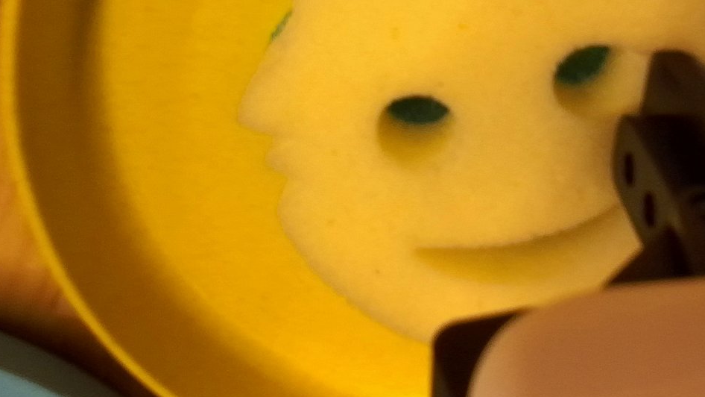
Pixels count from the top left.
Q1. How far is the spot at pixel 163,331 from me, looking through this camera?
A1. 21 centimeters

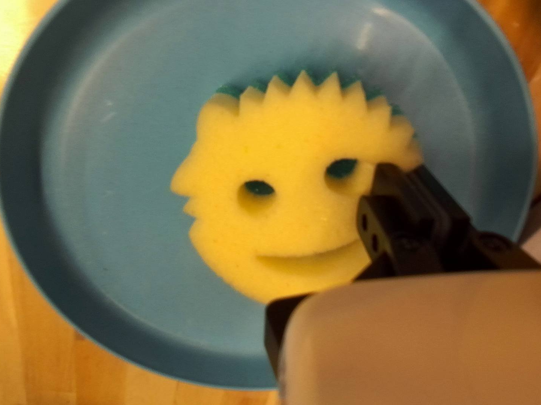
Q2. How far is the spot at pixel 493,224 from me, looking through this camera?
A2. 22 centimeters

